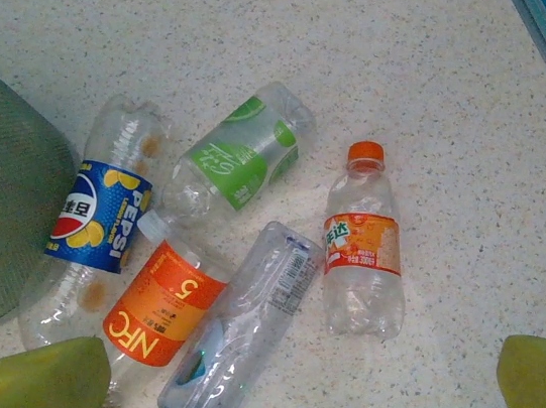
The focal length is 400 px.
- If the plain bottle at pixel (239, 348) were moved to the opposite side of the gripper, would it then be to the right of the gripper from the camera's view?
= yes
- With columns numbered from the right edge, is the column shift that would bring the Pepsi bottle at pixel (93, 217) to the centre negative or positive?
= negative
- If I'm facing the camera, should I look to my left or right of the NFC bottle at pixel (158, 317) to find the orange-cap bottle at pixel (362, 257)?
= left
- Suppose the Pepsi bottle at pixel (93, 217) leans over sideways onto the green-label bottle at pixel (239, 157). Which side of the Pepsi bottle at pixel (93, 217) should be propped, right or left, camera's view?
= right
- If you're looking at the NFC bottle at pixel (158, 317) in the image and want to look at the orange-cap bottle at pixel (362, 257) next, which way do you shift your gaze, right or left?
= right
